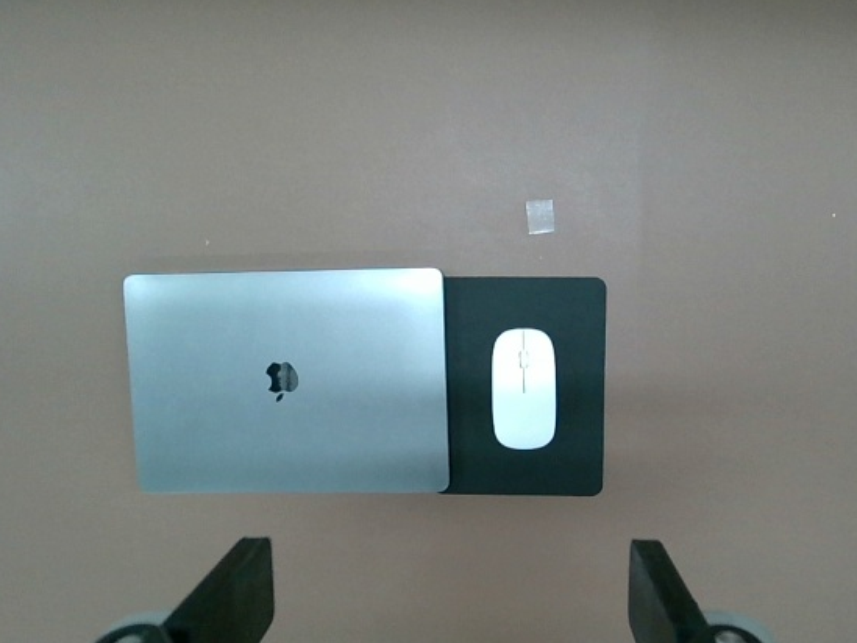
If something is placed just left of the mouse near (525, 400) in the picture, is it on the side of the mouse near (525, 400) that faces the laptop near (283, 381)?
Yes

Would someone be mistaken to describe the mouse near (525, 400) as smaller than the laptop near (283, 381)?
No

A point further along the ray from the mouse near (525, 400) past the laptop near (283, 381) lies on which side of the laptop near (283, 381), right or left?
Left

